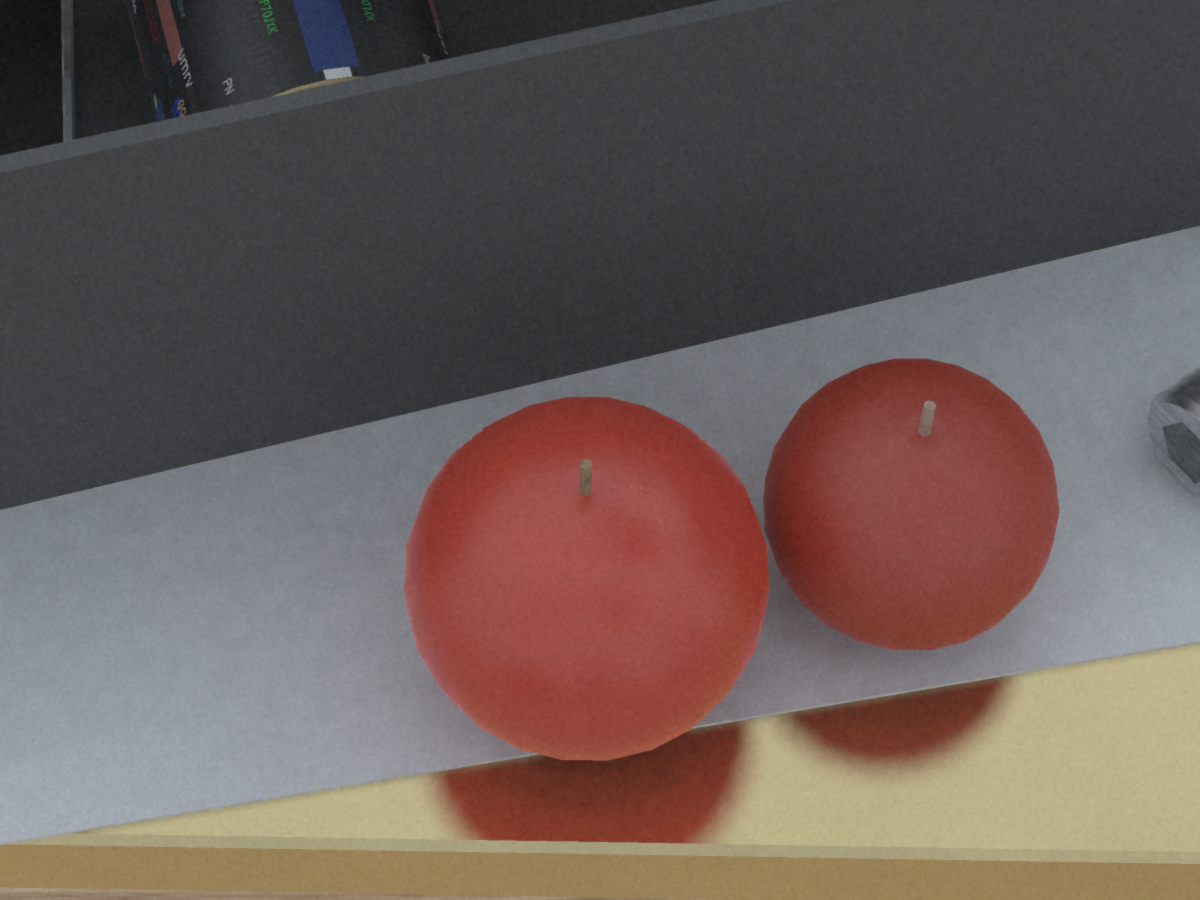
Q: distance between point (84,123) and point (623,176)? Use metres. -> 0.173
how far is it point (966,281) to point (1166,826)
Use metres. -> 0.152
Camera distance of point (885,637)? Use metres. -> 0.559
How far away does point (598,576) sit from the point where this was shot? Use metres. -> 0.518
